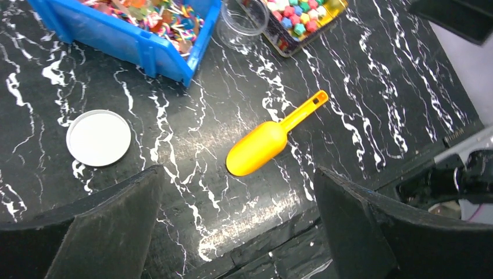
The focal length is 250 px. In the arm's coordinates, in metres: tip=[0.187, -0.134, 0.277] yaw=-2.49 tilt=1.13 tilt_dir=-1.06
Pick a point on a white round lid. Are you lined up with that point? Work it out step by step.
White round lid: at (98, 133)
Spot straight below the gripper: (192, 190)
Error right in the picture: about -0.145 m
Error up in the picture: about 0.083 m
Picture right, in the arm's axes = (cos(yaw), sin(yaw)) = (cos(-2.49), sin(-2.49)) = (-0.795, -0.606)
Picture up, in the arm's axes = (-sin(yaw), cos(yaw)) = (0.606, -0.795)
Move = error right * picture right + error up * picture up = -0.145 * (-0.795, -0.606) + 0.083 * (0.606, -0.795) = (0.166, 0.022) m
Target = tip + move = (0.187, -0.134) + (0.166, 0.022) = (0.353, -0.112) m
Distance to move = sqrt(0.166^2 + 0.022^2) = 0.167 m
Lined up (within 0.02 m)? 0.167 >= 0.02, so no
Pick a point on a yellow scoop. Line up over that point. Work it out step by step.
Yellow scoop: at (262, 143)
Spot straight below the gripper: (192, 190)
Error right in the picture: about 0.104 m
Error up in the picture: about 0.074 m
Picture right, in the arm's axes = (cos(yaw), sin(yaw)) = (cos(-2.49), sin(-2.49)) = (-0.795, -0.606)
Picture up, in the arm's axes = (-sin(yaw), cos(yaw)) = (0.606, -0.795)
Move = error right * picture right + error up * picture up = 0.104 * (-0.795, -0.606) + 0.074 * (0.606, -0.795) = (-0.038, -0.122) m
Target = tip + move = (0.187, -0.134) + (-0.038, -0.122) = (0.149, -0.256) m
Distance to move = sqrt((-0.038)^2 + (-0.122)^2) = 0.128 m
Lined up to begin with (within 0.02 m)? 0.128 >= 0.02, so no
